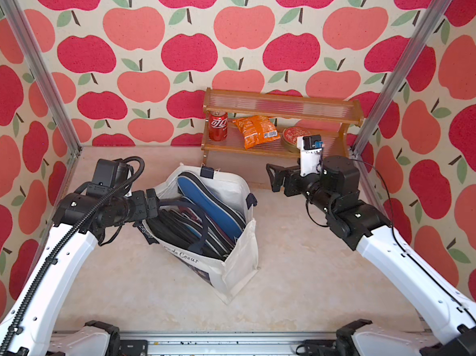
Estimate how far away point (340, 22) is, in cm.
90.4
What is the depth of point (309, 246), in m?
0.95
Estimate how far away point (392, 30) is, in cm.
90.8
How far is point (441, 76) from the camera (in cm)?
84.7
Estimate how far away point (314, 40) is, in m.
0.94
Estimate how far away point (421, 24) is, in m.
0.87
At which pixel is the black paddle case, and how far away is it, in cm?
(177, 231), 78.9 cm
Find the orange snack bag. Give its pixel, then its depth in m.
(256, 130), 1.006 m
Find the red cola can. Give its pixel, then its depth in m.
(218, 119), 0.960 m
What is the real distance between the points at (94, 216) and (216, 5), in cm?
72.3
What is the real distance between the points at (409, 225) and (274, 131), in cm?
53.1
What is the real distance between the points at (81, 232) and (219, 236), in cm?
43.6
